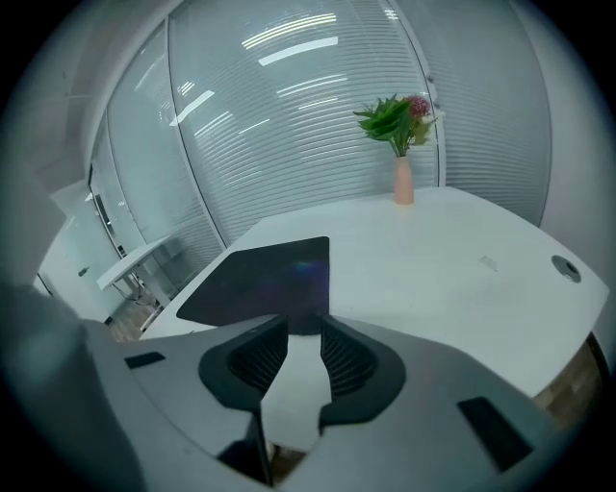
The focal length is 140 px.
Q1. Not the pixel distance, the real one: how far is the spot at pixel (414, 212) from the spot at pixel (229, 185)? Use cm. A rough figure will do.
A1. Around 76 cm, point to point.

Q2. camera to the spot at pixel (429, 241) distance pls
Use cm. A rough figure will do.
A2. Close to 21 cm.

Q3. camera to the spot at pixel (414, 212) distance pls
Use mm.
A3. 318 mm from the camera.

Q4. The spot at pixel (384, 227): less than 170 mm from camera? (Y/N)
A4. N

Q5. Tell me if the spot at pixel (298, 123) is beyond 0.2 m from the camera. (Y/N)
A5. Y

